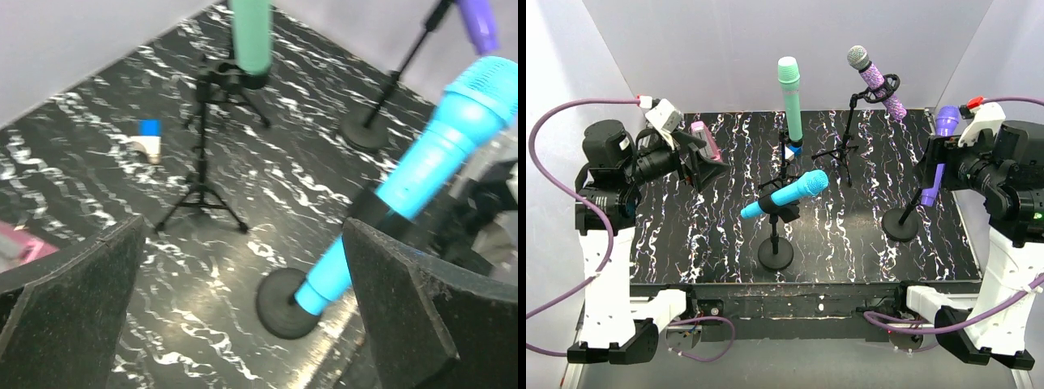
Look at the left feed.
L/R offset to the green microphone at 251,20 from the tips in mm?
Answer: 5 mm right, approximately.
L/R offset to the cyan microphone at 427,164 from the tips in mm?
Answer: 131 mm right, approximately.
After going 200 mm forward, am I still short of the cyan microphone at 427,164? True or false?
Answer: False
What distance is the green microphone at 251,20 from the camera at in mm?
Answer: Roughly 280 mm.
